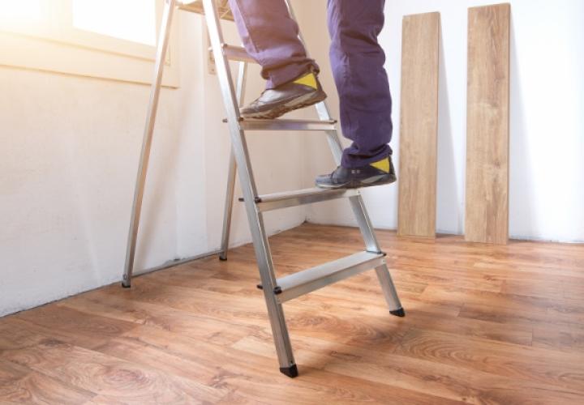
**Question:** who is bigger, the shoe at (285, 98) or the ladder's bottom step at (326, 274)?
**Answer:** The ladder's bottom step.

**Question:** Do you know how wide the wooden plank leaning on wall at (418, 125) is, in metres? A rough figure will do.
**Answer:** Approximately 0.2 metres.

**Question:** how long is the ladder step at (300, 198) actually, not in the image
Answer in metres. A rough figure will do.
**Answer:** Approximately 0.4 metres.

